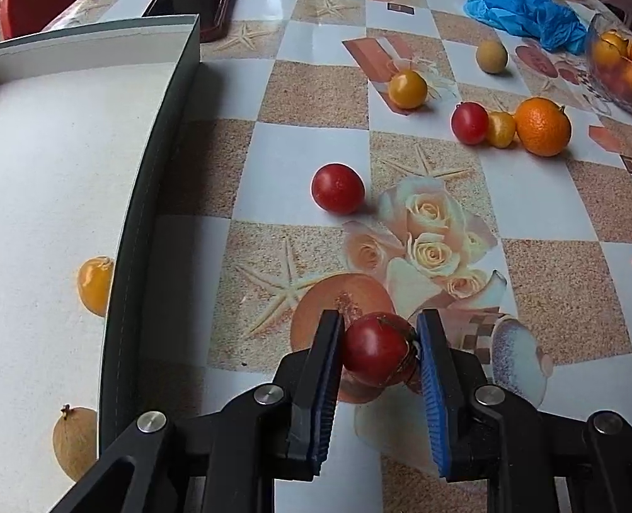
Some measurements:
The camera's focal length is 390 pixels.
Question: What's the camera depth reading for the surface at column 227, row 305? [m] Answer in JSON.
Answer: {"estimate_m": 0.151}

Question: Give the depth of the surface at column 520, row 382 relative to the camera. [m] Answer in JSON.
Answer: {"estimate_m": 0.136}

Question: Order the surface at column 368, row 374 and the surface at column 305, row 185 by distance to the camera: which is closest? Answer in JSON.
Answer: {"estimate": "surface at column 368, row 374"}

Question: How far apart are the surface at column 326, row 237 and the surface at column 368, row 374 in real space, point to point? [m] Answer in JSON.
Answer: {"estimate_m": 0.073}

Question: What depth does the camera see the surface at column 326, row 237 at? [m] Answer in JSON.
Answer: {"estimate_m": 0.169}

